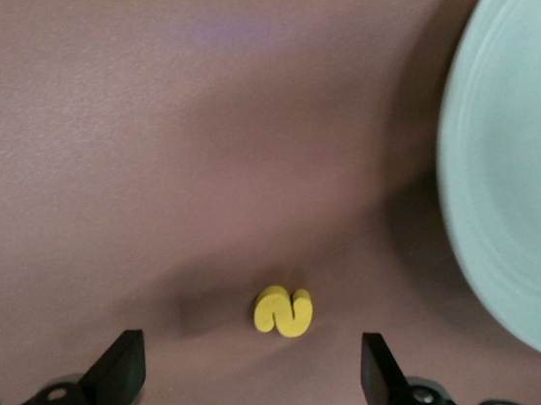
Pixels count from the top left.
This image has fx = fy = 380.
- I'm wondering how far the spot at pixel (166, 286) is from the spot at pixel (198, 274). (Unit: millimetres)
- 15 millimetres
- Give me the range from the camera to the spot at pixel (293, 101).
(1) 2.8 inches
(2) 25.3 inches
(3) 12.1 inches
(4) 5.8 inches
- 4
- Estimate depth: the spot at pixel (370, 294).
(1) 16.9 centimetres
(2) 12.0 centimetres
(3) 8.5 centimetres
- 1
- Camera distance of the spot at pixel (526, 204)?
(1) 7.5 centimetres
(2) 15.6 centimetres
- 2
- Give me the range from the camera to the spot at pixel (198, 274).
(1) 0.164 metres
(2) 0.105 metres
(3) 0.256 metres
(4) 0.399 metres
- 1
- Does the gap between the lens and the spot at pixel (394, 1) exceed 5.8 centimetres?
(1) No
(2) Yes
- 2
